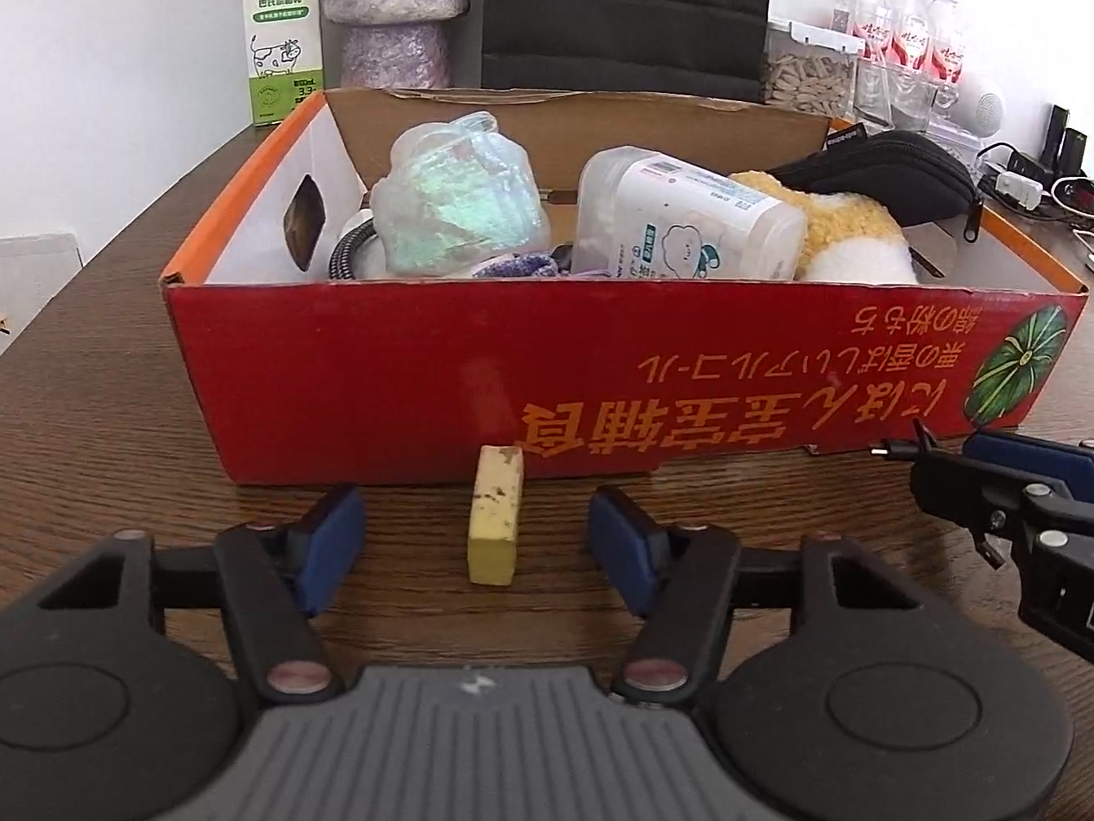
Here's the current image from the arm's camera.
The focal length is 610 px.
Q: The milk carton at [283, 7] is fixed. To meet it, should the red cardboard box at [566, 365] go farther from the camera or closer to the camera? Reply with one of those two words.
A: farther
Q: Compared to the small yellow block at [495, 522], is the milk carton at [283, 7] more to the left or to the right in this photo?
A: left
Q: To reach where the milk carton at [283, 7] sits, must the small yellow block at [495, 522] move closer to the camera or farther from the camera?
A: farther
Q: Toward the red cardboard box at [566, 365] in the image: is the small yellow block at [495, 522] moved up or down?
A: up
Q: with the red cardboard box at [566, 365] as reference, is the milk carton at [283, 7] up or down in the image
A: up
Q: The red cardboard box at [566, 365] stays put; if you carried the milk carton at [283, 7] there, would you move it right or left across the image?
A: right
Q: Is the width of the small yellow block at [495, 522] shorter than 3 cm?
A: Yes.
